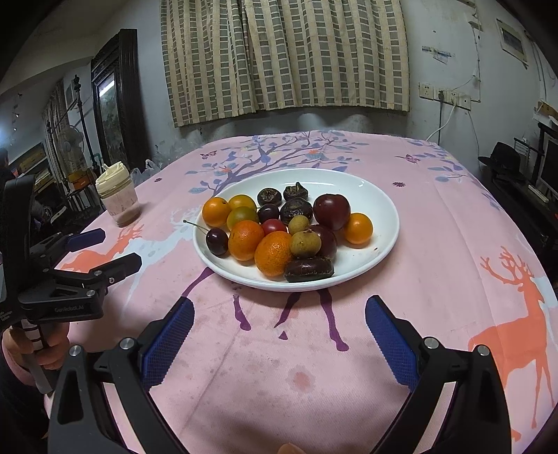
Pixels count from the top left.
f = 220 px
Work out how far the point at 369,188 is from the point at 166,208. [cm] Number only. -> 37.2
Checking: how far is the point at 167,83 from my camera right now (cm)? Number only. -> 100.6
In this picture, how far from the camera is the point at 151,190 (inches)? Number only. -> 19.2
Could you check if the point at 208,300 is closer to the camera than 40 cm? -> yes
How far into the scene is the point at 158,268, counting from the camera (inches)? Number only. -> 9.9
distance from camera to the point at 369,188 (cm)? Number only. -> 29.1
